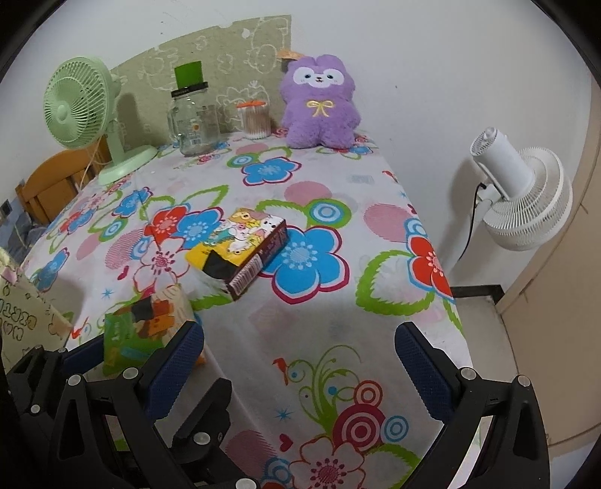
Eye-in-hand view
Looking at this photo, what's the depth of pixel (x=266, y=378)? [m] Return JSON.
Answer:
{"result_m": 0.123}
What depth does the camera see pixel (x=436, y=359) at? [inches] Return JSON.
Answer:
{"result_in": 2.8}
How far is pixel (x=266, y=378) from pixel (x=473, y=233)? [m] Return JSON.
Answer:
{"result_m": 0.572}
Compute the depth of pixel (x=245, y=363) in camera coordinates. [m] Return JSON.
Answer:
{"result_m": 0.129}
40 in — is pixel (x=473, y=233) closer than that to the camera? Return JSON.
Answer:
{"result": true}
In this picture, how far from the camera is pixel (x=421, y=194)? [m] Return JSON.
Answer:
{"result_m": 0.566}
